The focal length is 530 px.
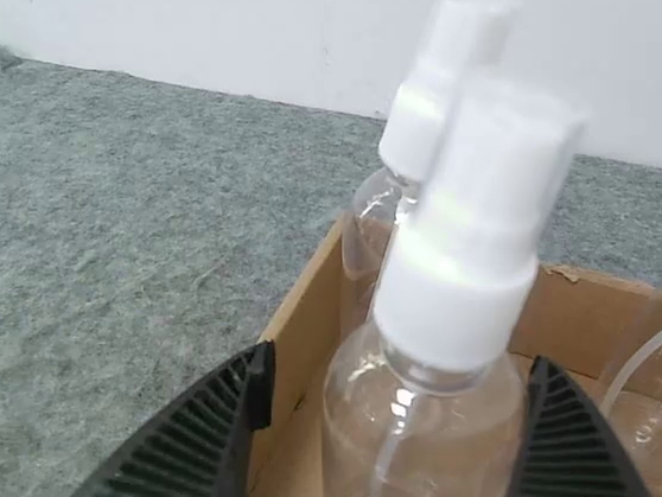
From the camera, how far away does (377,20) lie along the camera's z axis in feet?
1.065

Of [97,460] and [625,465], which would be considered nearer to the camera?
[625,465]

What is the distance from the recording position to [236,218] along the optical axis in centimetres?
28.9

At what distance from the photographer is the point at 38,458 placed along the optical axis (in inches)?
7.43

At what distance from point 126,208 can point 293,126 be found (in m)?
0.124

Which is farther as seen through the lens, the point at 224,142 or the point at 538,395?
the point at 224,142

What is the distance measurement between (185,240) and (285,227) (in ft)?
0.170

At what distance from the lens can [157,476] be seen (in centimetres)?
8.3

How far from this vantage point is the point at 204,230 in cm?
28.0

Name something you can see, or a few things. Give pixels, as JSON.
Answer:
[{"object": "box", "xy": [300, 323]}]

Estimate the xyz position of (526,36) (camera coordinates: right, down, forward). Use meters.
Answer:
(0.112, -0.122, 0.310)

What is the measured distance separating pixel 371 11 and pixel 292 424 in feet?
0.799

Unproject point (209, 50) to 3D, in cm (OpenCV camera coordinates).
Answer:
(-8.2, -13.4, 36.5)

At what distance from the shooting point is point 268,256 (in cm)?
26.8

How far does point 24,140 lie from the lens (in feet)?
1.112

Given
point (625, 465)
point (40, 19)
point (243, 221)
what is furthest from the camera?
point (40, 19)

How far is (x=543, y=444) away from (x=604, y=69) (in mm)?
287

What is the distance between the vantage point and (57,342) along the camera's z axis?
8.84 inches
